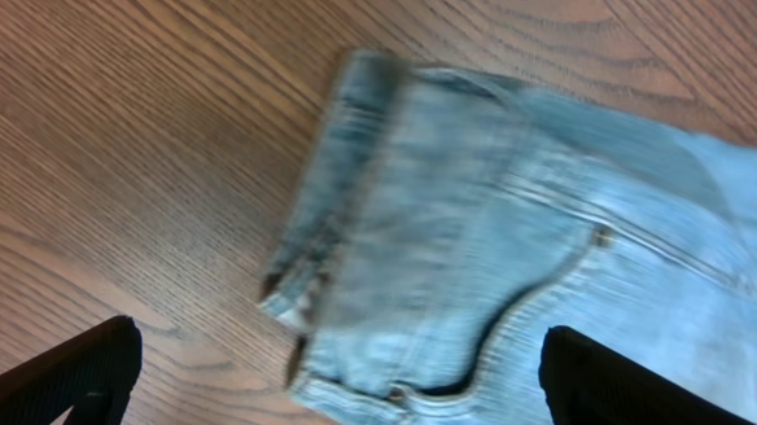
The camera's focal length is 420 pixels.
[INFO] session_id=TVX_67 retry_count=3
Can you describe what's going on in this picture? A folded piece of denim clothing with visible seams and a pocket lies on a surface with a wood-grain pattern. Two gripper fingers reach in from the bottom edge of the view, and parts of the fabric look blurry.
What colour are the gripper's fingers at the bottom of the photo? The gripper's fingers are black.
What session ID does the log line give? The session ID is TVX_67.
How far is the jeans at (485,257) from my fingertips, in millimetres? 166 millimetres
